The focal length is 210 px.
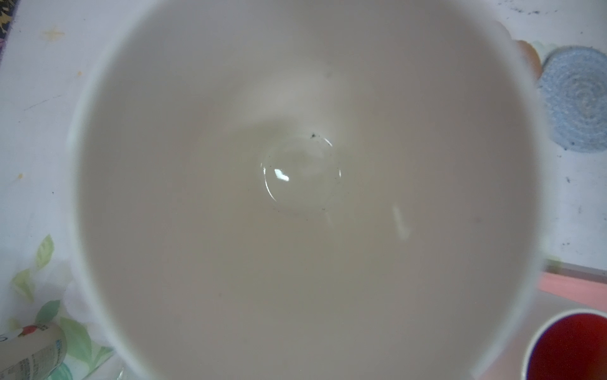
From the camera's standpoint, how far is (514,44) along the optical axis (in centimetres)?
23.3

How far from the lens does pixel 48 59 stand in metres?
0.233

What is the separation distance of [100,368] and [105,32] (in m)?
0.324

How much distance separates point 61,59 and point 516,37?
50.5cm

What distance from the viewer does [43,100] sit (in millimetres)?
228

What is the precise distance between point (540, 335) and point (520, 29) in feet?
0.950

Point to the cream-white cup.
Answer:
[296, 184]

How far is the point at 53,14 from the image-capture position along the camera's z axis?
238 mm

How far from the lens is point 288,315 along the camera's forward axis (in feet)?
0.256

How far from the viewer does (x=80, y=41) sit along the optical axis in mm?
236

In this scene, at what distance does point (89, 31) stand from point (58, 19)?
39 millimetres

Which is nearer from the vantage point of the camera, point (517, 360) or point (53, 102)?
point (517, 360)

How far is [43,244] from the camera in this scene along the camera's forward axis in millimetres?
213

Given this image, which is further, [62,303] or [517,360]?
[62,303]

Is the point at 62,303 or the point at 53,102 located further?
the point at 53,102

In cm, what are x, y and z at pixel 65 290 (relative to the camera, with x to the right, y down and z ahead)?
(-22.5, 9.8, 20.8)

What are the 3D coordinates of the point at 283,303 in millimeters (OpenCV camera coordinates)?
(-7, 65, 125)

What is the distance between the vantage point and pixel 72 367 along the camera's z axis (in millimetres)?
202
